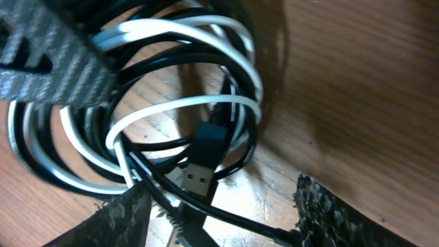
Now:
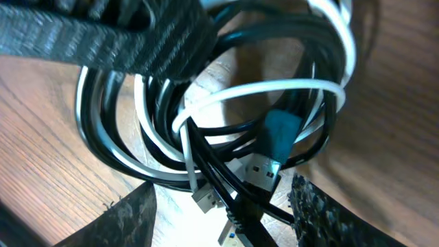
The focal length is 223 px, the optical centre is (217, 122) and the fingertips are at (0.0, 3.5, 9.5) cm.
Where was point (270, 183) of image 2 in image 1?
[205, 188]
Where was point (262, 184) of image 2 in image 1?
[197, 190]
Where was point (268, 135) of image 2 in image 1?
[198, 145]
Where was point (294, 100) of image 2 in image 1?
[221, 113]
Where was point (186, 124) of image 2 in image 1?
[120, 141]
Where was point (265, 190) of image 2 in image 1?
[200, 195]
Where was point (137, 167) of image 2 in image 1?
[81, 184]
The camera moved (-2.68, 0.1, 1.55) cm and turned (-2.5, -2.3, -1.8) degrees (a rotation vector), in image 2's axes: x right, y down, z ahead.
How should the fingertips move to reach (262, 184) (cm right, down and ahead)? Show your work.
Match in image 1: (197, 190)
Lens distortion: small
Without the rotation = (197, 190) rotated by (2.5, 2.3, 1.8) degrees = (204, 179)
Parallax in x = 204 − 262 = -58 px
Pixels from centre = 204 − 217 = -13 px
Depth = (focal length × move right − pixels from centre × move ahead) ÷ parallax = (223 × (-2.68) − (-13) × 1.55) ÷ (-58) = (-597.64 − (-20.15)) ÷ (-58) = -577.49 ÷ (-58) = 10.0 cm
Right of the camera = (x − centre x) × depth ÷ focal length = (262 − 217) × 10.0 ÷ 223 = 2.0 cm
Down from the camera = (y − centre y) × depth ÷ focal length = (184 − 122) × 10.0 ÷ 223 = 2.8 cm
From the fingertips = (right, down, depth) − fingertips = (2.0, 2.8, 10.0) − (0.0, 3.5, 9.5) = (2.0, -0.7, 0.5) cm
Would closing now pinch that exact spot? maybe
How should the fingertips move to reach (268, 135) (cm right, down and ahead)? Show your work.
Match in image 1: (198, 145)
Lens distortion: small
Without the rotation = (198, 145) rotated by (2.5, 2.3, 1.8) degrees = (206, 135)
Parallax in x = 206 − 268 = -62 px
Pixels from centre = 206 − 217 = -11 px
Depth = (focal length × move right − pixels from centre × move ahead) ÷ parallax = (223 × (-2.68) − (-11) × 1.55) ÷ (-62) = (-597.64 − (-17.05)) ÷ (-62) = -580.59 ÷ (-62) = 9.4 cm
Right of the camera = (x − centre x) × depth ÷ focal length = (268 − 217) × 9.4 ÷ 223 = 2.1 cm
Down from the camera = (y − centre y) × depth ÷ focal length = (135 − 122) × 9.4 ÷ 223 = 0.5 cm
From the fingertips = (right, down, depth) − fingertips = (2.1, 0.5, 9.4) − (0.0, 3.5, 9.5) = (2.1, -3.0, -0.1) cm
Would closing now pinch that exact spot? no
